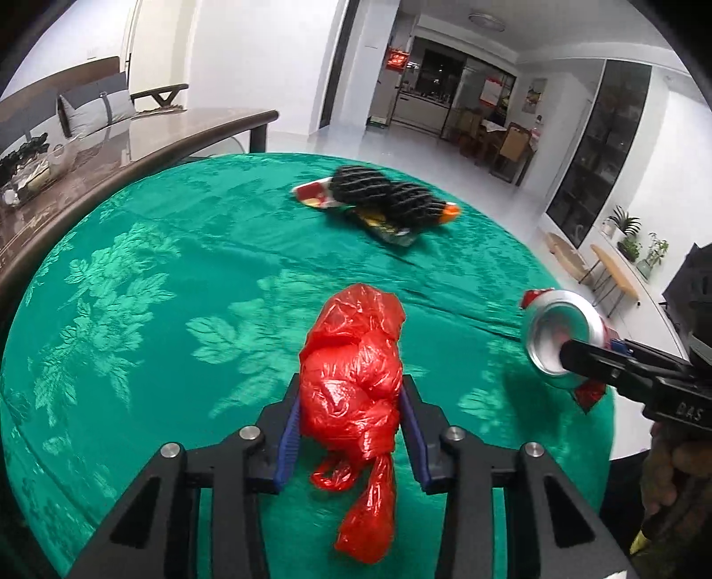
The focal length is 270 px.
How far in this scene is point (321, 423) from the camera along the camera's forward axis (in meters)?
0.093

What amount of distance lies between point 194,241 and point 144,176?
0.255 metres

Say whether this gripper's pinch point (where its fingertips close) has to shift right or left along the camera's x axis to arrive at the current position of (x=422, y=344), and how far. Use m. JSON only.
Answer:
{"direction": "right", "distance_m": 0.051}

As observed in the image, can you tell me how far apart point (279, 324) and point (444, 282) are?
0.157 meters

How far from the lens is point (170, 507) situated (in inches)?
1.65

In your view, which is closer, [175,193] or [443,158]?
[175,193]

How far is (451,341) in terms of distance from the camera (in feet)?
0.640

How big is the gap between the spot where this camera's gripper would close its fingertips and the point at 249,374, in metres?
0.061

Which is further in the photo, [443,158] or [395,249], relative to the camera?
[443,158]

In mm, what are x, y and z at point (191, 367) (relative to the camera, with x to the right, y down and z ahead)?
(-96, 35, 142)

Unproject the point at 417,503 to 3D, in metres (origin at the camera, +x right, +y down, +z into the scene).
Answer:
(0.035, 0.102, 0.114)

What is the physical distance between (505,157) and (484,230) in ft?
12.933

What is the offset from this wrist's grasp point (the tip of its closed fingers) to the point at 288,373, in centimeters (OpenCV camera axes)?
(-3.7, 0.3, 2.4)

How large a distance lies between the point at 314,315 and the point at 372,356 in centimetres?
8.9

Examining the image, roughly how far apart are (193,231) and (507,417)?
12.32 inches

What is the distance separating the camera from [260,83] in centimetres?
171.9

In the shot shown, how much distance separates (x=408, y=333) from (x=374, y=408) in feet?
0.335

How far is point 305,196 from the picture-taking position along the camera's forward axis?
303 mm

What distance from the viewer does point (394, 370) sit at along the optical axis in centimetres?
10.8

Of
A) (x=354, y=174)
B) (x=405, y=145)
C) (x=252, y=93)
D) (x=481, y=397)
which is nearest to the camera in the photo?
(x=481, y=397)

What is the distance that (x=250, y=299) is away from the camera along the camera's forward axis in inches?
7.35

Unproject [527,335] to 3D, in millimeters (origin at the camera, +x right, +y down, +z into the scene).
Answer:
(112, 17, 148)

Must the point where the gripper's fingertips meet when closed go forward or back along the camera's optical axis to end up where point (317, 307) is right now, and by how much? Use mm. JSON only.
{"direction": "forward", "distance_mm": 63}

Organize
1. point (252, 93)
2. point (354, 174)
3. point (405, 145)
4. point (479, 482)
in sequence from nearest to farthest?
point (479, 482), point (354, 174), point (252, 93), point (405, 145)

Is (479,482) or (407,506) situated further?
(407,506)

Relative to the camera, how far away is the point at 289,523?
0.319 ft

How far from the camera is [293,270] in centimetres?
21.6
